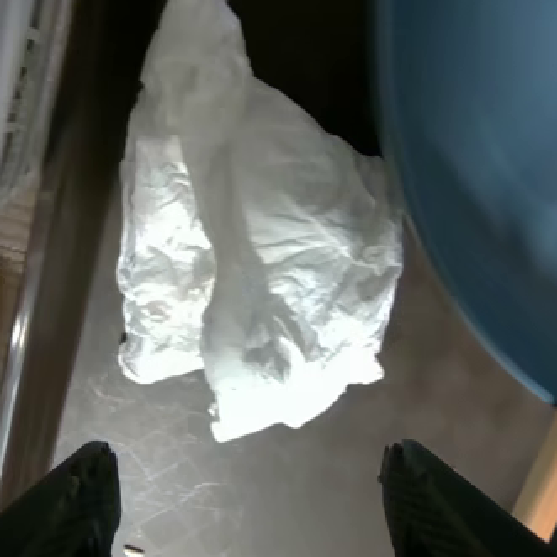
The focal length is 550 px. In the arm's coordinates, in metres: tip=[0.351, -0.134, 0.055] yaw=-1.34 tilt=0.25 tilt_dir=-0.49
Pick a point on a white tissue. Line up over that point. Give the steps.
White tissue: at (263, 253)
Going straight down, the gripper lands at: (211, 352)
Offset right in the picture ≈ 0.009 m
Offset up in the picture ≈ 0.031 m
Picture right, in the arm's axes = (cos(yaw), sin(yaw)) = (cos(-1.34), sin(-1.34)) = (0.229, -0.973)
Picture up, in the arm's axes = (-sin(yaw), cos(yaw)) = (0.973, 0.229)
Move = offset right × picture right + offset up × picture up = 0.009 × (0.229, -0.973) + 0.031 × (0.973, 0.229) = (0.032, -0.002) m
New position = tip + move = (0.351, -0.134) + (0.032, -0.002) = (0.383, -0.136) m
Length of the move = √(0.032² + (-0.002)²) = 0.032 m
Already lined up (within 0.02 m)? 0.032 ≥ 0.02, so no
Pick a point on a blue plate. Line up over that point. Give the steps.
Blue plate: at (547, 74)
Going straight down, the gripper lands at: (211, 352)
Offset right in the picture ≈ 0.090 m
Offset up in the picture ≈ 0.071 m
Picture right, in the arm's axes = (cos(yaw), sin(yaw)) = (cos(-1.34), sin(-1.34)) = (0.229, -0.973)
Picture up, in the arm's axes = (-sin(yaw), cos(yaw)) = (0.973, 0.229)
Move = offset right × picture right + offset up × picture up = 0.090 × (0.229, -0.973) + 0.071 × (0.973, 0.229) = (0.090, -0.071) m
New position = tip + move = (0.351, -0.134) + (0.090, -0.071) = (0.441, -0.205) m
Length of the move = √(0.090² + (-0.071)²) = 0.115 m
Already lined up (within 0.02 m)? 0.115 ≥ 0.02, so no
